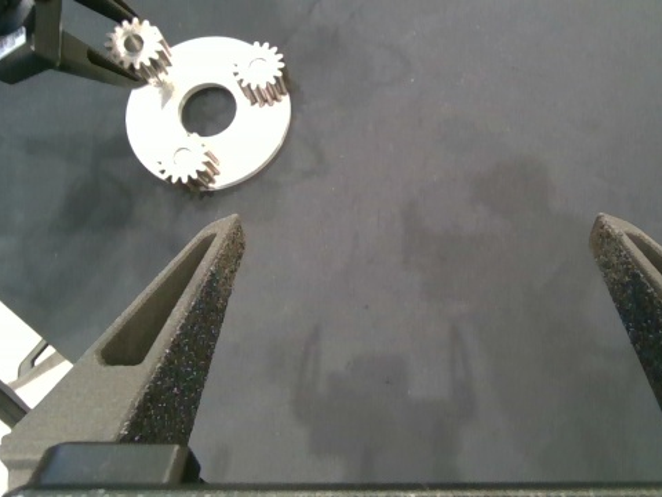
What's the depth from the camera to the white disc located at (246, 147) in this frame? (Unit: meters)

0.364 m

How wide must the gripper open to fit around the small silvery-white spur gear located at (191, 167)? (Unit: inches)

1.7 in

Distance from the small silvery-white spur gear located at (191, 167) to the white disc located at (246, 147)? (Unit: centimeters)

4.6 cm

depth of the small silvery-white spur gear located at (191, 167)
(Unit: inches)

13.7 in

